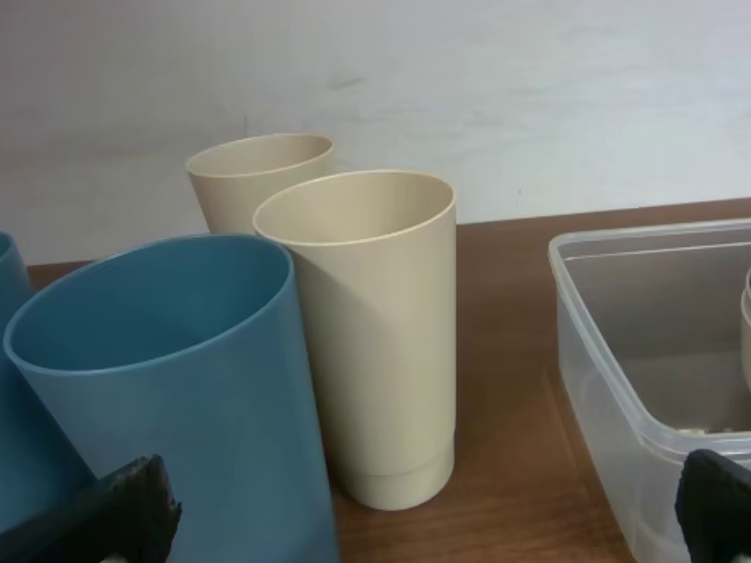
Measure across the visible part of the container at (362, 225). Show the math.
True size ≈ 18.0 cm
Edges: (355, 173), (355, 498)
Apparent size = 498 − 173 = 325 px
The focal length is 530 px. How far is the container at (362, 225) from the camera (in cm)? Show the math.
Depth = focal length × true size ÷ apparent size = 530 × 18.0 ÷ 325 = 29.4 cm
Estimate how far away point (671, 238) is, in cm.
34.8
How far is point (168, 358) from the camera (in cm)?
15.8
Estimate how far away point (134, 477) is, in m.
0.08
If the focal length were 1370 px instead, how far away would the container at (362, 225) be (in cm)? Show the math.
Depth = focal length × true size ÷ apparent size = 1370 × 18.0 ÷ 325 = 75.9 cm
